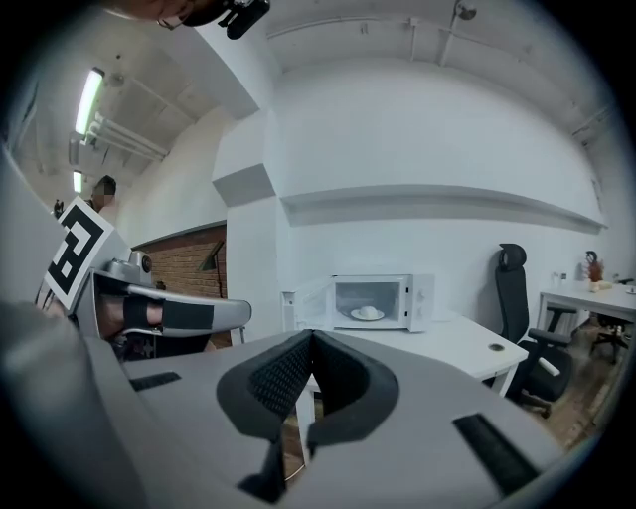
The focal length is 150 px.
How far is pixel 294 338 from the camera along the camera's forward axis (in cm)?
9.2

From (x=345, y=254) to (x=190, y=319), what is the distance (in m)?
0.861

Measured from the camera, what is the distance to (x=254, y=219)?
86.0cm

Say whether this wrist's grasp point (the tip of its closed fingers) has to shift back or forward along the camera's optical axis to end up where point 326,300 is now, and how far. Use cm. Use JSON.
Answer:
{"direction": "forward", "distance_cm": 45.5}

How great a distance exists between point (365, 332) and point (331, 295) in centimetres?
22.7

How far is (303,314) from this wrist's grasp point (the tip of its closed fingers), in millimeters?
262

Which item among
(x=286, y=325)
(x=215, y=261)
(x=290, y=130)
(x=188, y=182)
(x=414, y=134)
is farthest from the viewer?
(x=188, y=182)

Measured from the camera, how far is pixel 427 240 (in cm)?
78.7

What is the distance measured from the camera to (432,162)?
2.137ft

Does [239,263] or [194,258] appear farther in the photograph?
[194,258]

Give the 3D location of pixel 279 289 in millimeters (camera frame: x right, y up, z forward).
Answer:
(-212, -196, 816)

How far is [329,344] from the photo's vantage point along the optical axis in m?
0.084

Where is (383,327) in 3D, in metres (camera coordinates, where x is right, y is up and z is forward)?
(0.284, -0.316, 0.585)

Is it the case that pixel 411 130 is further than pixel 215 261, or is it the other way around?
pixel 215 261

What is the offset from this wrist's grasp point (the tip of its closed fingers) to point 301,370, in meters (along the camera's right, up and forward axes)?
(-0.004, -0.024, -0.021)

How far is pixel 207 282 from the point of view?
119.8cm

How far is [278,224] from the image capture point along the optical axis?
847 mm

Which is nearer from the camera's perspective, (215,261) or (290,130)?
(290,130)

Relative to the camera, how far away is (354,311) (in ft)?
2.289

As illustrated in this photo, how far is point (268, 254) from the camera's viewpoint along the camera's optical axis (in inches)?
32.52

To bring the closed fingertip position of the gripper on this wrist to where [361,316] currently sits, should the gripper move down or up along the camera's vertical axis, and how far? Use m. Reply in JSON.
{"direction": "down", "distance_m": 0.227}

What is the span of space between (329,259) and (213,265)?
2.756 ft

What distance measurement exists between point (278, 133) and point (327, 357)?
1204mm

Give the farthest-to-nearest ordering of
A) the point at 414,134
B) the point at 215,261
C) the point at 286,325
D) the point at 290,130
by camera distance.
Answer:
1. the point at 215,261
2. the point at 290,130
3. the point at 414,134
4. the point at 286,325

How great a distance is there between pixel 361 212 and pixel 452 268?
0.678 m

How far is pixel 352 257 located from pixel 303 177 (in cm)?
56.0

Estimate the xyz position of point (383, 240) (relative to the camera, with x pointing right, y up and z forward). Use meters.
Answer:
(0.392, 0.089, 0.854)
